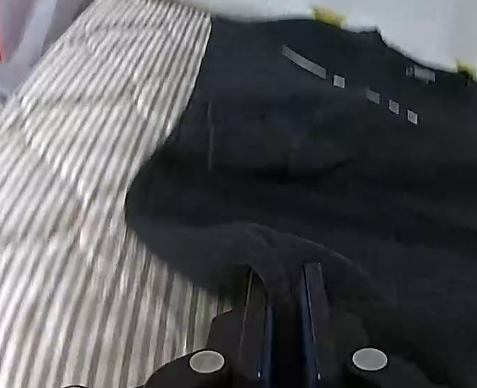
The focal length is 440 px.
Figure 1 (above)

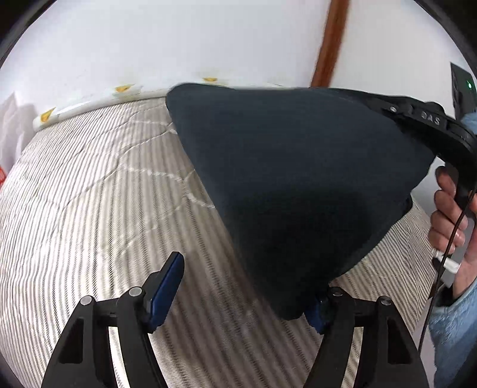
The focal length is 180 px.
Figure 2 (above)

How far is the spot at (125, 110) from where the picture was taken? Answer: Around 28.6 centimetres.
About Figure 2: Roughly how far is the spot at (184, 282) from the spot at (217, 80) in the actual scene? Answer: It comes to 51.3 centimetres.
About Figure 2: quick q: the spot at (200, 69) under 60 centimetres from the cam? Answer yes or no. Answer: Yes.
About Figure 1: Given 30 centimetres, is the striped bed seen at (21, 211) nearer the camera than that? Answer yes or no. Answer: Yes.
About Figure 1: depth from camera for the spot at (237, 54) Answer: 41.5 centimetres.
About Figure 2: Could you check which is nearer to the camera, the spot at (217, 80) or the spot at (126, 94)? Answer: That's the spot at (126, 94).
